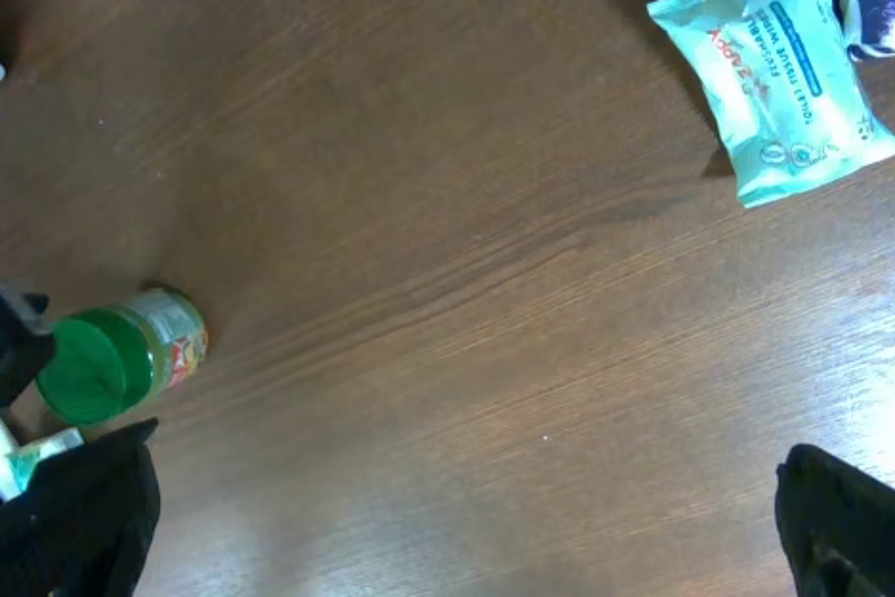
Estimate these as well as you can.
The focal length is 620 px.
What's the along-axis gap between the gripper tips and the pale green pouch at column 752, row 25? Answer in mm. About 233 mm.
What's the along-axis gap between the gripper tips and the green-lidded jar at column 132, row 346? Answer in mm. About 231 mm.
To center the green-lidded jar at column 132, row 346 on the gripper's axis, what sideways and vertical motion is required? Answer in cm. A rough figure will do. 19 cm left / 13 cm down.
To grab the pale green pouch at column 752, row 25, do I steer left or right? Right.
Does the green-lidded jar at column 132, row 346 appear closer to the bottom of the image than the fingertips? No.
